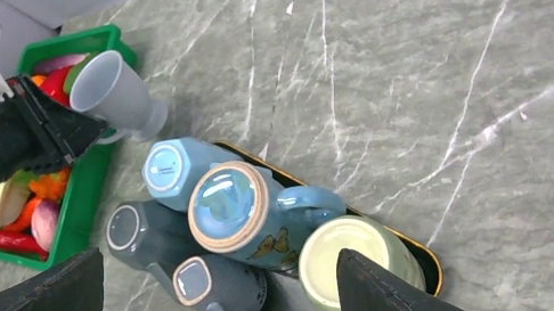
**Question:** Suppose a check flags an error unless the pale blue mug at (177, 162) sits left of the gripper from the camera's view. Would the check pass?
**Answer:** Yes

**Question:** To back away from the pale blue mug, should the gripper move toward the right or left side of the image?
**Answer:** Right

